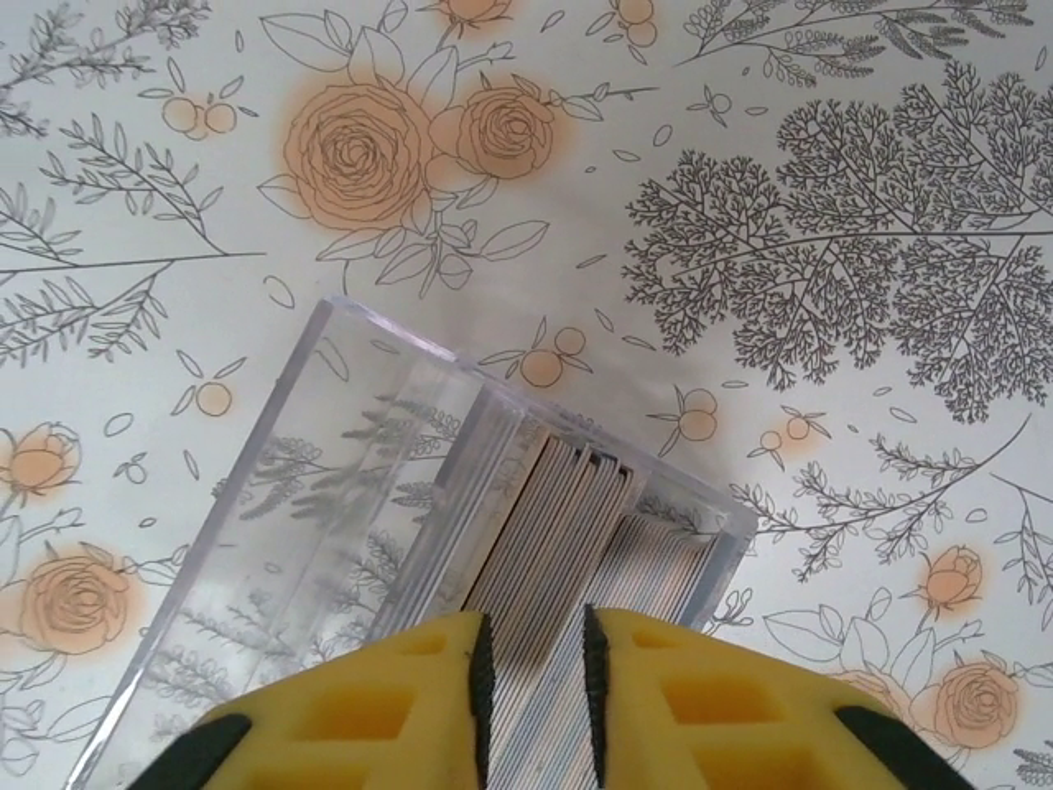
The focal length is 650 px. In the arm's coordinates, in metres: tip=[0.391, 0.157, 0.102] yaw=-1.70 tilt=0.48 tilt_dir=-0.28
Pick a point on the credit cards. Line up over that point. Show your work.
Credit cards: pixel (568, 511)
Where the gripper would land: (523, 580)
Offset right in the picture ≈ 0.009 m
Offset up in the picture ≈ 0.013 m
Picture right, in the arm's axes = (cos(yaw), sin(yaw)) = (cos(-1.70), sin(-1.70)) = (-0.129, -0.992)
Picture up, in the arm's axes = (-sin(yaw), cos(yaw)) = (0.992, -0.129)
Move = offset right · picture right + offset up · picture up = 0.009 · (-0.129, -0.992) + 0.013 · (0.992, -0.129) = (0.012, -0.011) m
Goal = tip + move = (0.391, 0.157) + (0.012, -0.011) = (0.403, 0.146) m
Length of the move = √(0.012² + (-0.011)²) = 0.016 m
Lined up before moving (within 0.02 m)? 0.016 < 0.02, so yes
